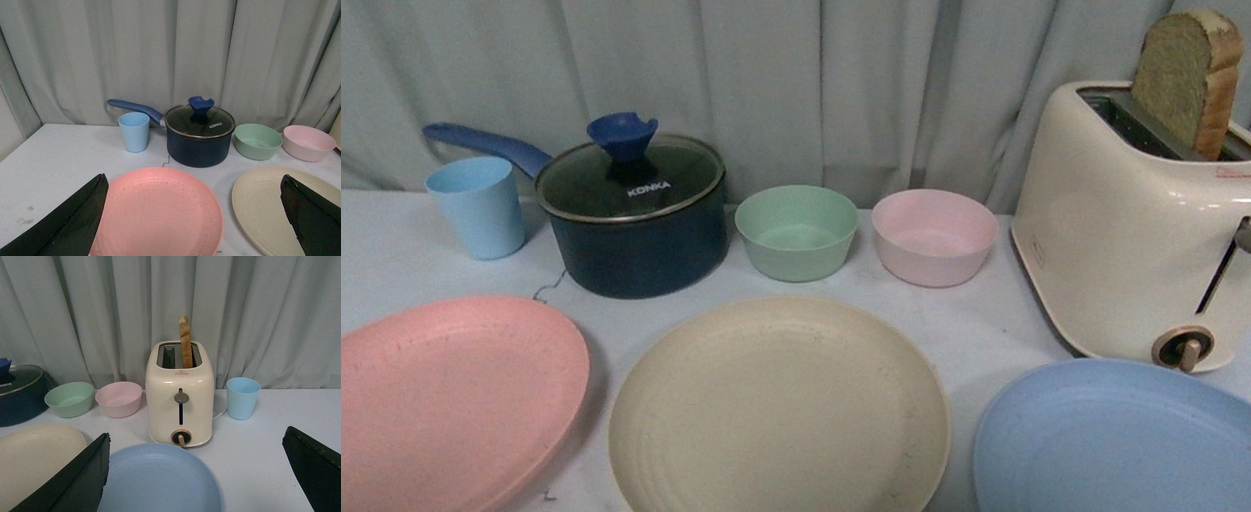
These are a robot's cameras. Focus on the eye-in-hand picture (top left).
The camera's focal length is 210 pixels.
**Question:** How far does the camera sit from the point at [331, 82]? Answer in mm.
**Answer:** Looks like 534 millimeters.

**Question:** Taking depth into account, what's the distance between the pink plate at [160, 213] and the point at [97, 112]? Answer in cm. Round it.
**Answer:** Just about 37 centimeters.

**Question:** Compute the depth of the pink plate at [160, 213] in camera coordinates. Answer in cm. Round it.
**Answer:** About 39 centimeters from the camera.

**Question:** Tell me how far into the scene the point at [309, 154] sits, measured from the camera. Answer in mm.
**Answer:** I'd estimate 521 millimeters.

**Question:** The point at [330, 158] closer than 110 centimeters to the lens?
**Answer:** yes

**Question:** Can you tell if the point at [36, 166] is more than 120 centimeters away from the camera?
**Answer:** no

